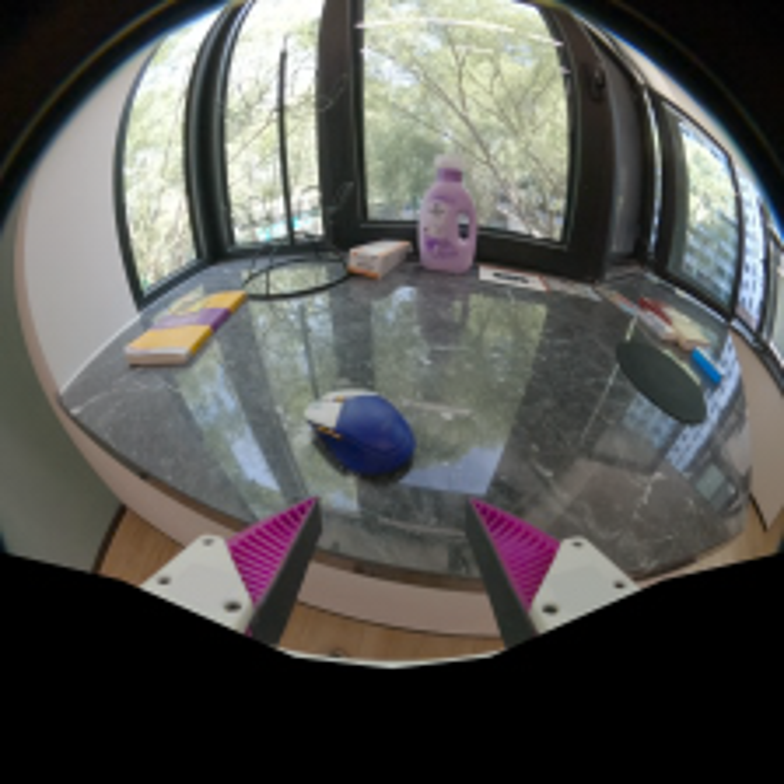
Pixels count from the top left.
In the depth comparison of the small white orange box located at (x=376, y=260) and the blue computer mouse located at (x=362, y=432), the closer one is the blue computer mouse.
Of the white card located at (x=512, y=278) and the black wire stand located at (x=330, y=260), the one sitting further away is the black wire stand.
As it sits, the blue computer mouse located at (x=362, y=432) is 0.041 metres tall.
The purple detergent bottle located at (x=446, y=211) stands 0.250 metres high.
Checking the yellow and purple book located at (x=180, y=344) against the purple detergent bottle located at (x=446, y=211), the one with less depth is the yellow and purple book.
